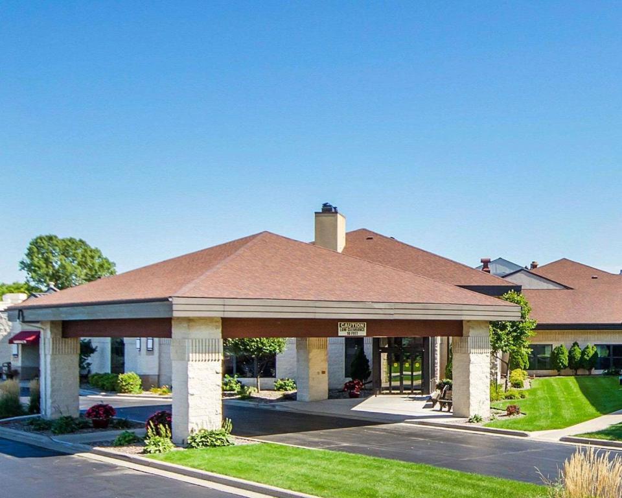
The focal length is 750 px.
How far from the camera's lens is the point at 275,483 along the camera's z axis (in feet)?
49.7

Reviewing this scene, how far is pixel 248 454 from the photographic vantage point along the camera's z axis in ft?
60.2

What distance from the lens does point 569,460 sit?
1772cm

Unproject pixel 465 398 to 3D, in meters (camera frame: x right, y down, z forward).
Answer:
(5.30, 5.12, 25.61)

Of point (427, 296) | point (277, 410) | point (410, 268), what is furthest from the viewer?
point (410, 268)

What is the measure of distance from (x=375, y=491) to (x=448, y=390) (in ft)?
50.1

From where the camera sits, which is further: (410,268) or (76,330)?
(410,268)

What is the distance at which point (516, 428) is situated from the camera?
22.9 metres

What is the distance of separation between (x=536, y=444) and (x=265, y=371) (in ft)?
68.9

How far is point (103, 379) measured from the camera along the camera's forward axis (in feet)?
140

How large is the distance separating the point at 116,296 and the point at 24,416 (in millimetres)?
8060

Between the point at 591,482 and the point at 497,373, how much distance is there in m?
24.1

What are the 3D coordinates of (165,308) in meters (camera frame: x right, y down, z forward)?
(-3.69, 1.52, 18.94)

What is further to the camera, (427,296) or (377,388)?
(377,388)

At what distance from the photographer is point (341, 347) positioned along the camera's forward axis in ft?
128

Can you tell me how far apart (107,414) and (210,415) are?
5.92 m

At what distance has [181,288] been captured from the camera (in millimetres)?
19922

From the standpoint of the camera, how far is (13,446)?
21469 mm

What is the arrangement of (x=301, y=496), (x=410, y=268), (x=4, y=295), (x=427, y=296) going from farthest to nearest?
(x=4, y=295) > (x=410, y=268) > (x=427, y=296) > (x=301, y=496)

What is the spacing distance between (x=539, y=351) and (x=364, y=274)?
24.2 meters

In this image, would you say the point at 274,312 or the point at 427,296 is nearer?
the point at 274,312

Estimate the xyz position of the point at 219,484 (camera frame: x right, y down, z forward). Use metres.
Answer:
(-1.92, 4.96, 15.77)

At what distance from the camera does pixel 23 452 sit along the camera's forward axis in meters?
20.3
